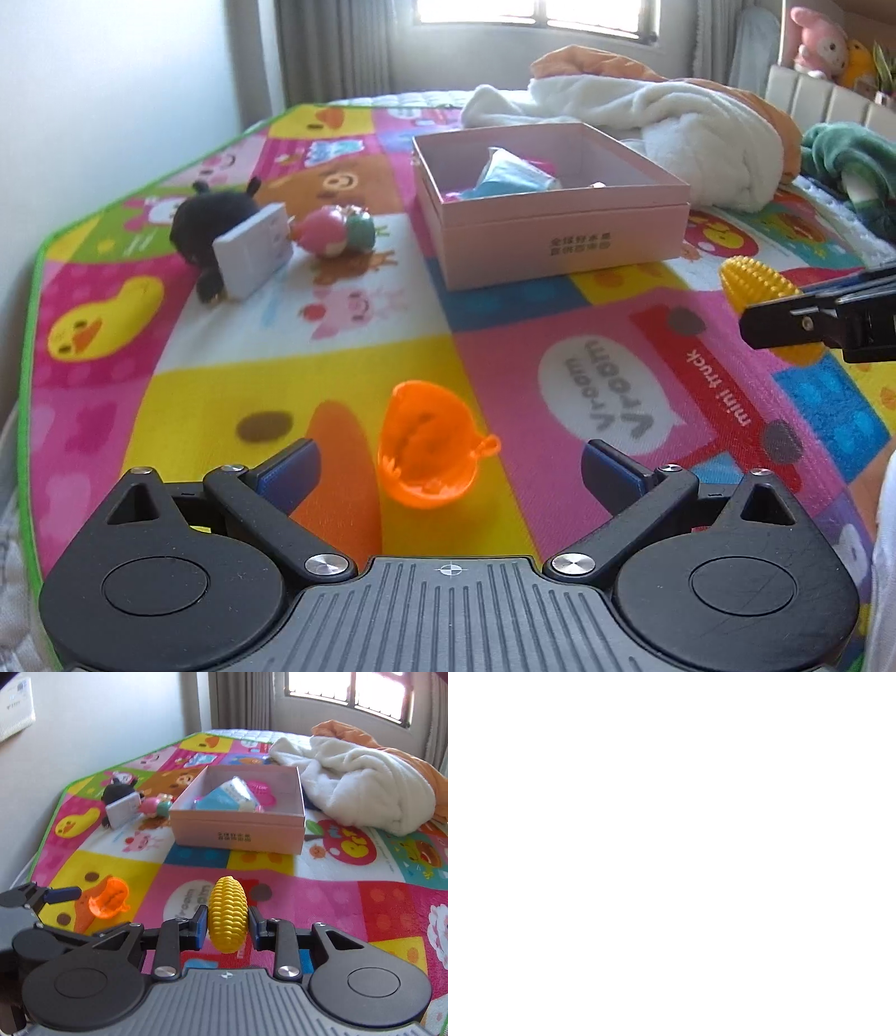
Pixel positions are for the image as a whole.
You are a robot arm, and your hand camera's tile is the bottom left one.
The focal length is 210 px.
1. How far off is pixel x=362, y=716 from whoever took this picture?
I'd say 1.328 metres.
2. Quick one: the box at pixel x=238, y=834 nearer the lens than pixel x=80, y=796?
Yes
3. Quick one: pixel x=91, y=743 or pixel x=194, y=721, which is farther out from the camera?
Farther: pixel x=194, y=721
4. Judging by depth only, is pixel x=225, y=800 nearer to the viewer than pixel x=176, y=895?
No
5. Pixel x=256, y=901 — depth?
The depth is 0.247 metres.
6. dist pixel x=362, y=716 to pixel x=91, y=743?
Roughly 2.186 metres.
